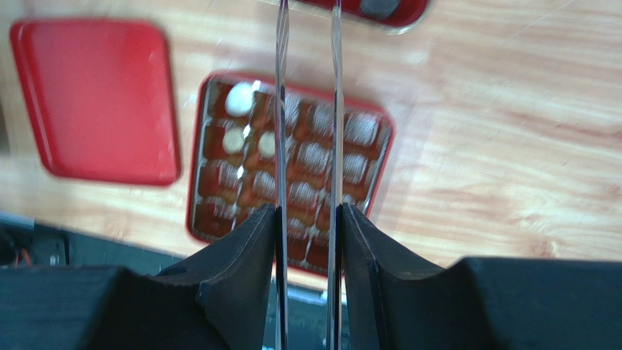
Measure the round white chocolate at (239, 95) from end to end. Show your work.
Actual span ~ 3.2 cm
Opposite edges: (239, 83), (239, 116)
Span in pixels = 116 - 83 = 33 px
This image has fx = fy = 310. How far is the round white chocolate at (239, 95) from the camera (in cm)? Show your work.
Distance = focal length * actual span / span in pixels = 310 * 3.2 / 33 = 30.1 cm
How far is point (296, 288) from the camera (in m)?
0.411
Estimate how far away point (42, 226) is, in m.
0.439
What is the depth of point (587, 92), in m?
0.294
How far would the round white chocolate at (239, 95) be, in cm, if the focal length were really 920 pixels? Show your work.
Distance = focal length * actual span / span in pixels = 920 * 3.2 / 33 = 89.2 cm
